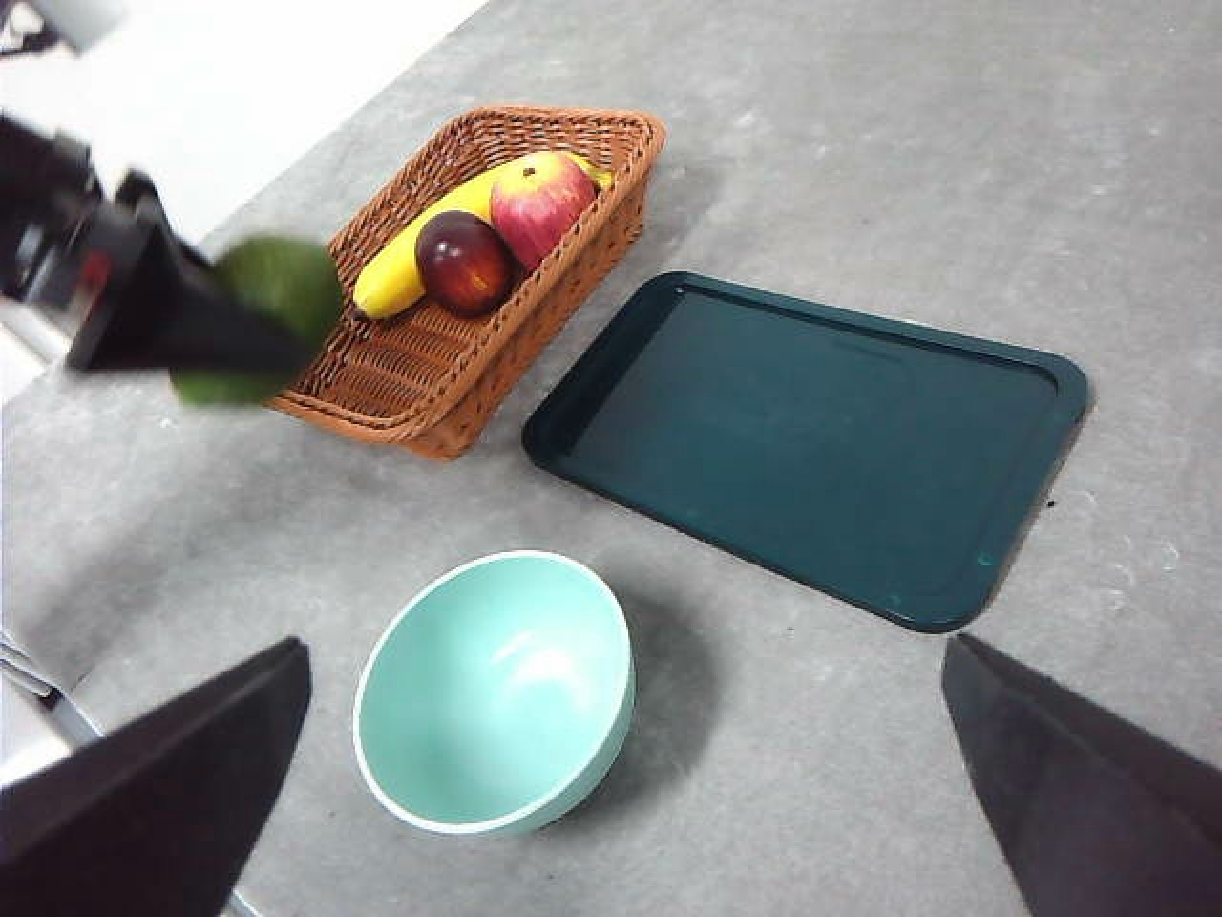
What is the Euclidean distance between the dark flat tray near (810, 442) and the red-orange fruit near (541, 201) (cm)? 22.9
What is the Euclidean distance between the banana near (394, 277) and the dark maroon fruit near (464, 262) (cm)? 6.3
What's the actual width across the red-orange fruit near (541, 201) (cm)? 6.5
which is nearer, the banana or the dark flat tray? dark flat tray
